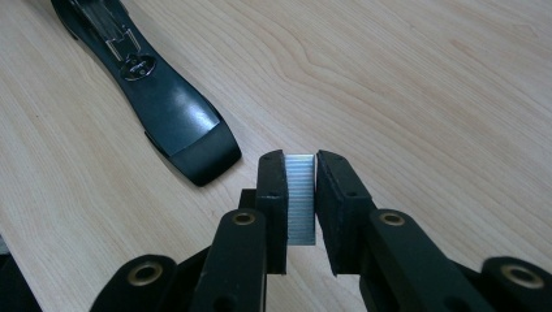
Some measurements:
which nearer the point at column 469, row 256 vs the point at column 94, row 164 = point at column 469, row 256
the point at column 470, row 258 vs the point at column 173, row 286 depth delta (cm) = 12.0
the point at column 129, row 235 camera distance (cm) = 18.4
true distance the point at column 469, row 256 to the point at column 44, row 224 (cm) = 27.6
